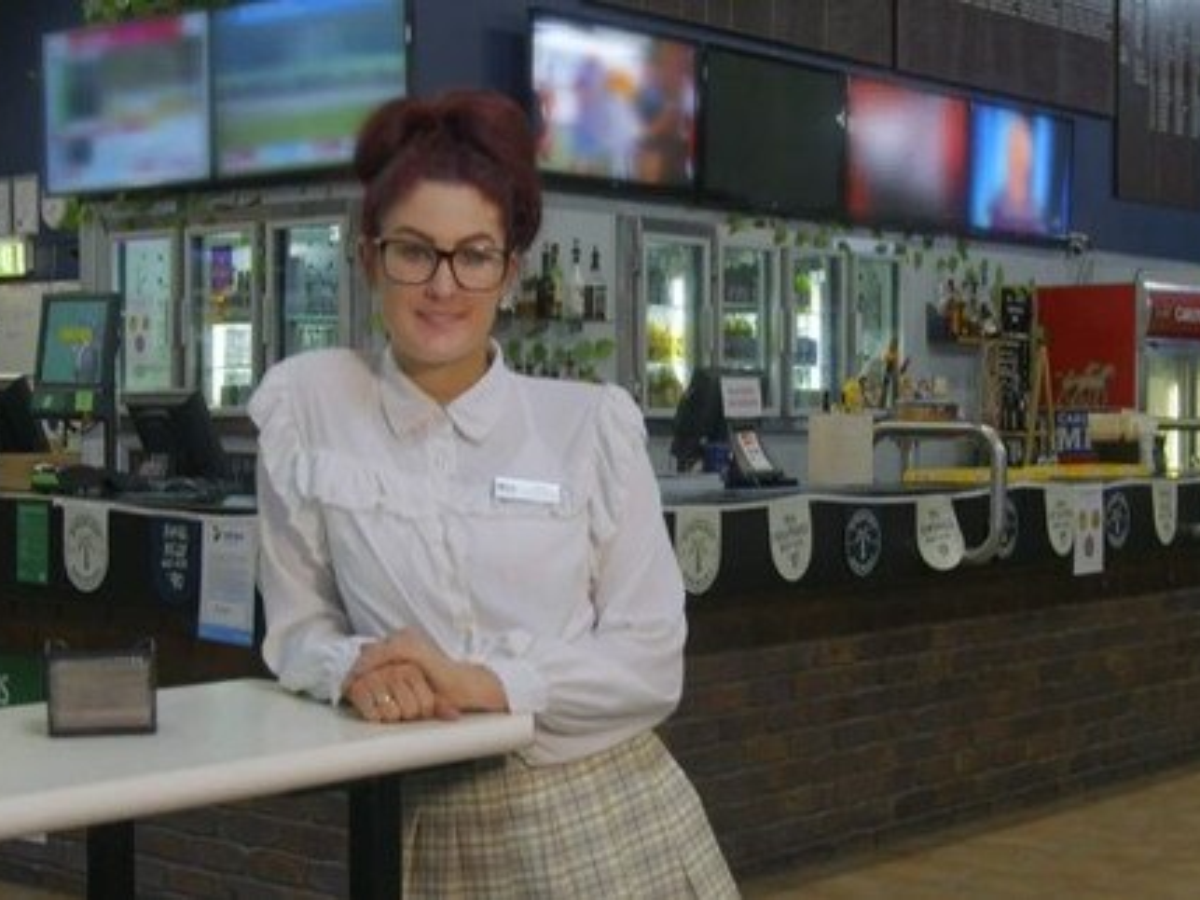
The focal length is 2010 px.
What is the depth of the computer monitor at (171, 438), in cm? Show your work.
Endpoints: (125, 398), (226, 476)
True size ≈ 31.7 cm
Apparent size = √((226 − 125)² + (476 − 398)²) = 128 px
Depth = focal length × true size ÷ apparent size = 2010 × 31.7 ÷ 128 = 497.8 cm
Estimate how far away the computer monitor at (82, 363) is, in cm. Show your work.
Endpoints: (81, 292), (71, 418)
True size ≈ 32.5 cm
Apparent size = √((81 − 71)² + (418 − 292)²) = 126 px
Depth = focal length × true size ÷ apparent size = 2010 × 32.5 ÷ 126 = 518.5 cm
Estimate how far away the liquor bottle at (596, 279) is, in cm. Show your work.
Endpoints: (595, 246), (595, 322)
True size ≈ 31.0 cm
Apparent size = 322 − 246 = 76 px
Depth = focal length × true size ÷ apparent size = 2010 × 31.0 ÷ 76 = 819.9 cm
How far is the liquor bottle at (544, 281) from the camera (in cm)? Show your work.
Endpoints: (548, 244), (545, 318)
True size ≈ 29.8 cm
Apparent size = √((548 − 545)² + (318 − 244)²) = 74 px
Depth = focal length × true size ÷ apparent size = 2010 × 29.8 ÷ 74 = 809.4 cm
